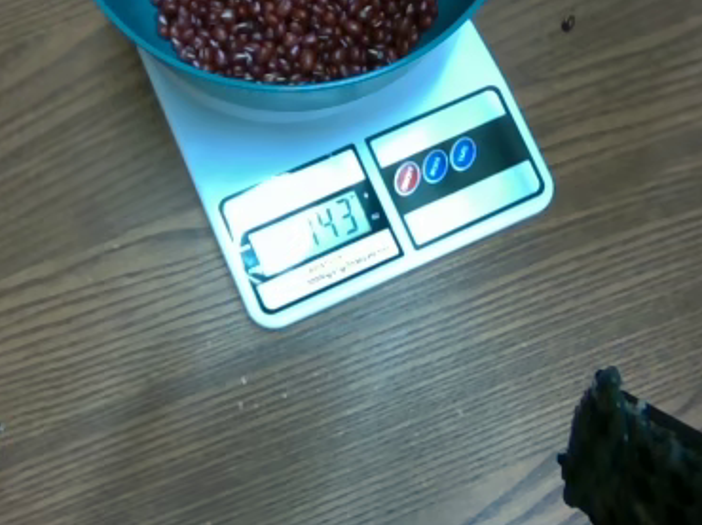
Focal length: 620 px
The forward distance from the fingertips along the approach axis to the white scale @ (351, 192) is 7.2 inches.
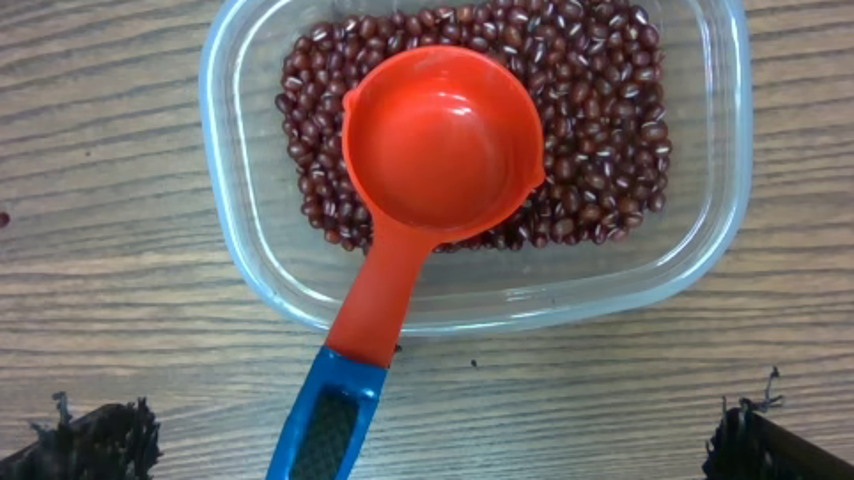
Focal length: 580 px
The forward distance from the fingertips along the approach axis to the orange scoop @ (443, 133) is 4.5 inches.
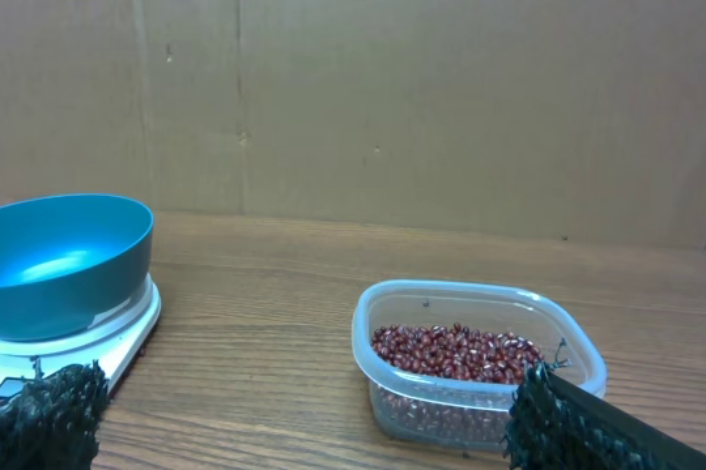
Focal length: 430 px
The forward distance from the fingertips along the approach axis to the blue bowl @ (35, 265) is 10.9 inches.
